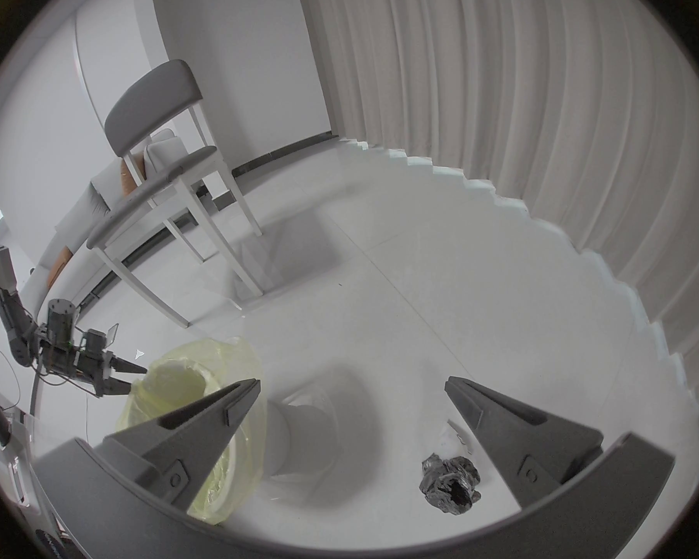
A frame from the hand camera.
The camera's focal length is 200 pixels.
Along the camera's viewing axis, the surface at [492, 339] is 40 cm out.
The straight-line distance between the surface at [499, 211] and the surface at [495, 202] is 7 cm.
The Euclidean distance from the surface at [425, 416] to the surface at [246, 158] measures 231 cm.
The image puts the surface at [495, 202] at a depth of 72 cm.
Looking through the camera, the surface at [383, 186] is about 95 cm away.
